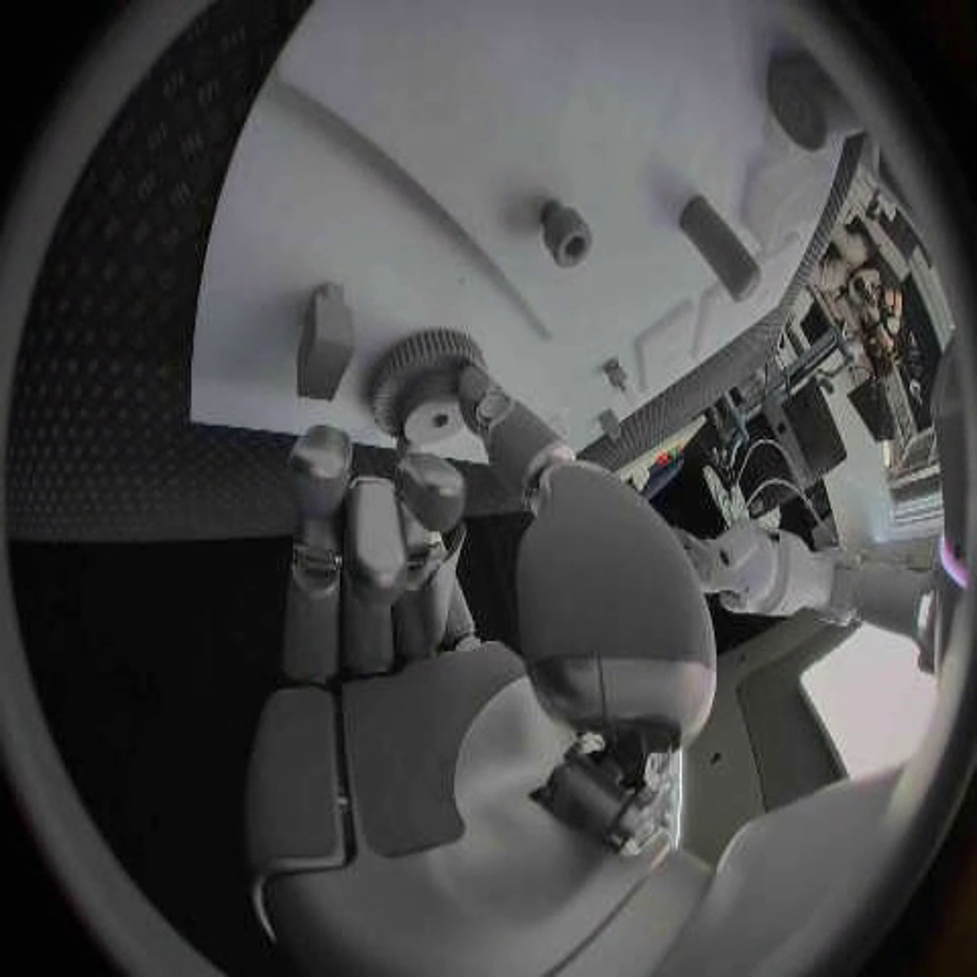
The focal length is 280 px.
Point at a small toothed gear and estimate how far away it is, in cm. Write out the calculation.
Pixel: (422, 367)
Opposite edges: (371, 408), (474, 341)
Apparent size = sqrt((474 - 371)**2 + (408 - 341)**2) = 123 px
Actual size ~ 5.2 cm
Depth = focal length * actual size / apparent size = 280 * 5.2 / 123 = 11.8 cm
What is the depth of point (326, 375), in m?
0.073
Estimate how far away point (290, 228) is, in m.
0.052
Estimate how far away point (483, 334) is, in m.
0.124
